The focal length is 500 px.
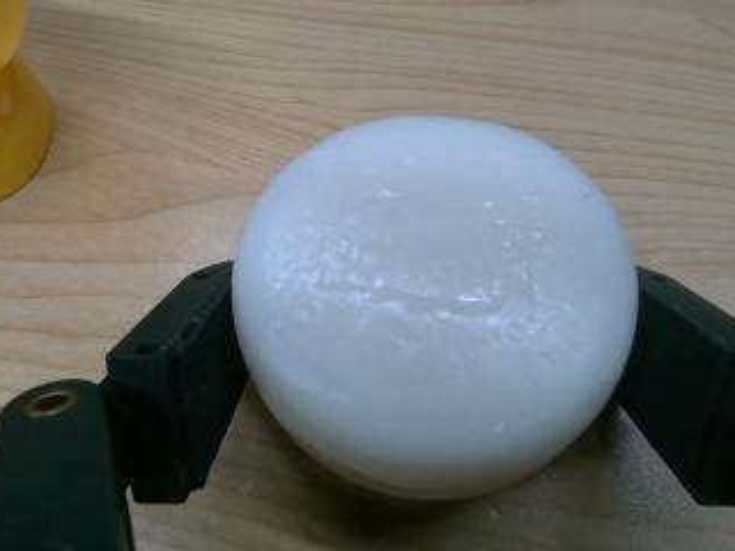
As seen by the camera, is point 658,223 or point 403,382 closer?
point 403,382

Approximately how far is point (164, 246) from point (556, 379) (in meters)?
0.097

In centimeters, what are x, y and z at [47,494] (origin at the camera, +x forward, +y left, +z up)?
(5.1, 3.2, -2.2)

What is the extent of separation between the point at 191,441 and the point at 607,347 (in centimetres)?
5.9

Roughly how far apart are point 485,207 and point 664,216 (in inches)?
2.76

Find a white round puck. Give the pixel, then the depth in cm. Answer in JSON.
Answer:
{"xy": [435, 306], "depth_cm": 6.9}

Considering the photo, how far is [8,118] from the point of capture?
0.130 m

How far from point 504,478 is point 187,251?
0.090 m

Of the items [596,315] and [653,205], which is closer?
[596,315]

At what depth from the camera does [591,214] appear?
0.076 metres

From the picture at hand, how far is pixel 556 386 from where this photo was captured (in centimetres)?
6.5

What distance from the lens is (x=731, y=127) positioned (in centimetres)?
13.2

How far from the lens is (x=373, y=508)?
9.2 centimetres

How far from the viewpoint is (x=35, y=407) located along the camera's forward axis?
64 millimetres

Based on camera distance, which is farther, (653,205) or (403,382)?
(653,205)

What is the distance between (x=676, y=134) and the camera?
0.132 m

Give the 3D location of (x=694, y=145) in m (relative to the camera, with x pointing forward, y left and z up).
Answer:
(0.129, -0.087, 0.034)

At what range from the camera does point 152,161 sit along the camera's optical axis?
13.7 centimetres
